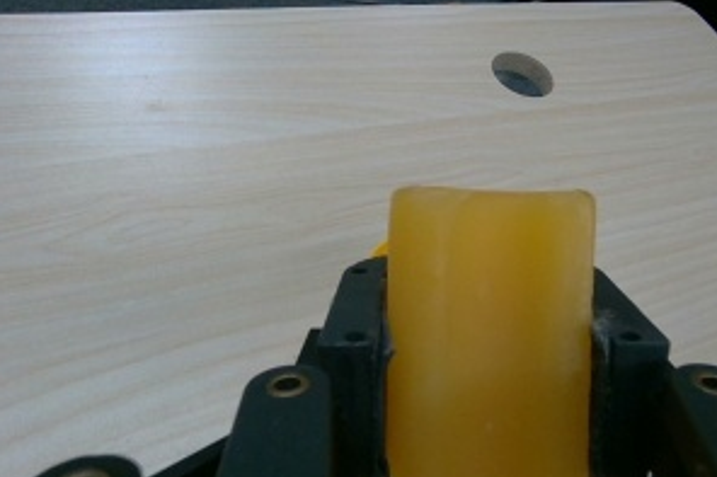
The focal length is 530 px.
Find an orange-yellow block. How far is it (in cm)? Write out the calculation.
Location: (492, 250)
Opposite edges: (389, 368), (588, 371)
Span in pixels = sqrt((588 - 389)^2 + (371 - 368)^2) = 199 px
Real span ≈ 2.9 cm
Distance from the camera = focal length * real span / span in pixels = 530 * 2.9 / 199 = 7.7 cm
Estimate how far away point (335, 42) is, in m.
0.345
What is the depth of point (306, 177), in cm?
28.5
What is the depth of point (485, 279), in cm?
7.4
